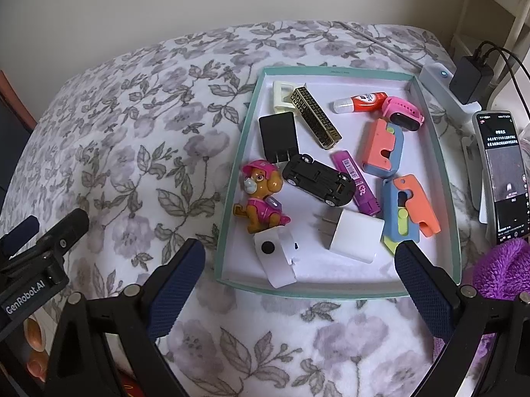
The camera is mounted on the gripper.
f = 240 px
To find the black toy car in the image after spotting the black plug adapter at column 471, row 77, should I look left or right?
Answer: left
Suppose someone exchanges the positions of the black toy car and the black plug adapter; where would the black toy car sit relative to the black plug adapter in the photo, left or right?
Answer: right
